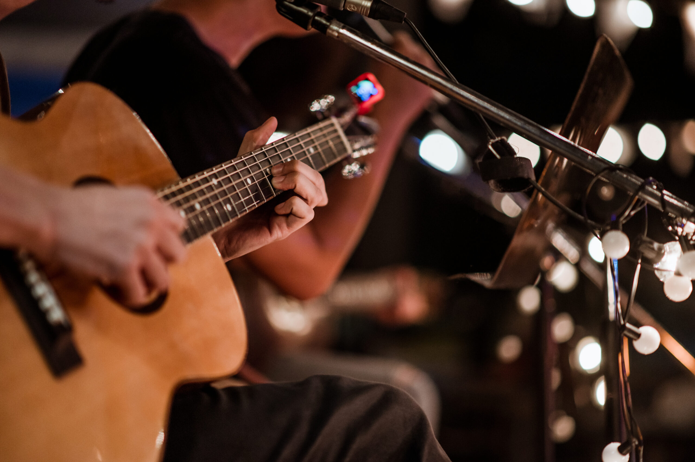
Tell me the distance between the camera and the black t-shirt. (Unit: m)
1.28 m
